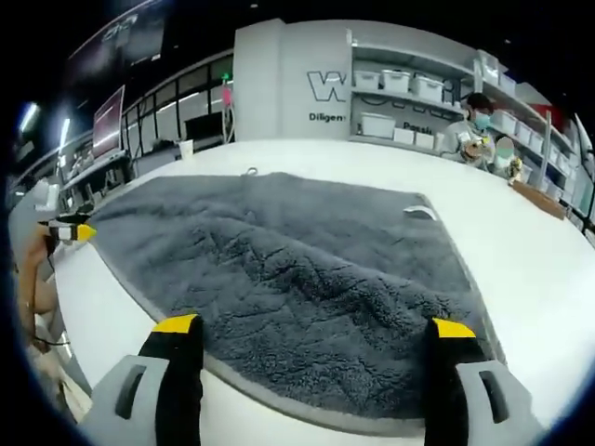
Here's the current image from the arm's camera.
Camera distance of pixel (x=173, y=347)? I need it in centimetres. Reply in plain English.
I'd say 6.2 cm.
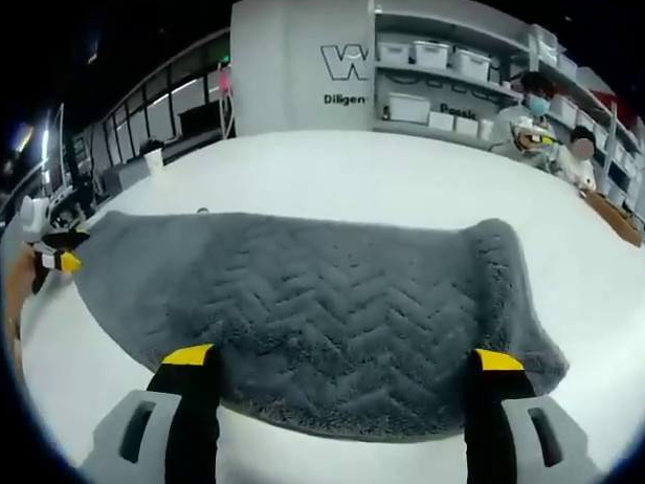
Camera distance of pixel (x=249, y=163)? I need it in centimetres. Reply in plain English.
I'd say 49.3 cm.
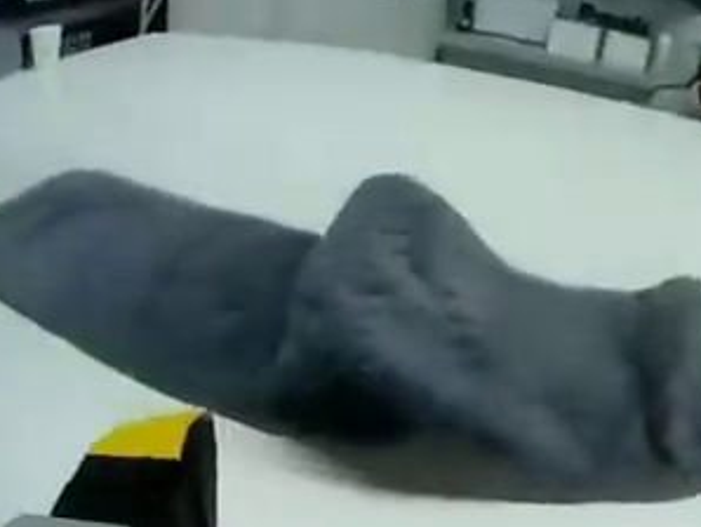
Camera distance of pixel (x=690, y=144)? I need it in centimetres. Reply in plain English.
I'd say 76.4 cm.
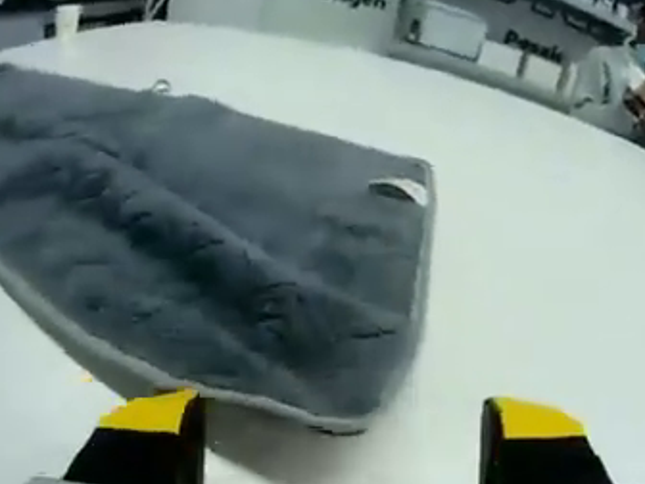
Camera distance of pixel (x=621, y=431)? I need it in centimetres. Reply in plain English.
I'd say 15.8 cm.
